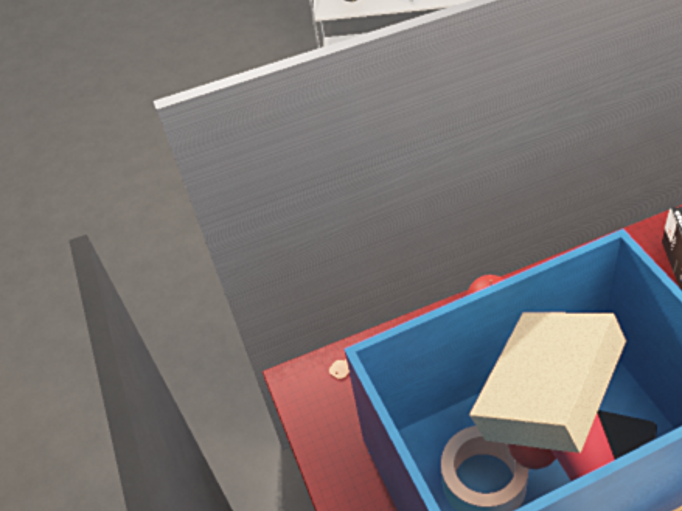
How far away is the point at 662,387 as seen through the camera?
103.4 cm

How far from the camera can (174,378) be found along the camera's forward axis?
2143 millimetres

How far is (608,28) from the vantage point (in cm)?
138.9

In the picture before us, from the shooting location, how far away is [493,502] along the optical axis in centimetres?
96.5

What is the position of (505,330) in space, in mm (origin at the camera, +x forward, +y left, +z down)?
(1028, -210, 95)

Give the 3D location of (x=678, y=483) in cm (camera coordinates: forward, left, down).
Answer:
(91.3, -38.4, 26.0)

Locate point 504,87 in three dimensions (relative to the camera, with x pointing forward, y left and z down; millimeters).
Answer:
(1397, -285, -293)

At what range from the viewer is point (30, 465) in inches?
79.91

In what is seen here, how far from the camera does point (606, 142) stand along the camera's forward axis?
1.605 metres

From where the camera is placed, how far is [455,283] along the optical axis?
175.2 centimetres

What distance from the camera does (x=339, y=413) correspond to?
112.7 cm

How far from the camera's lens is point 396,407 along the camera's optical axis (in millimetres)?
1051
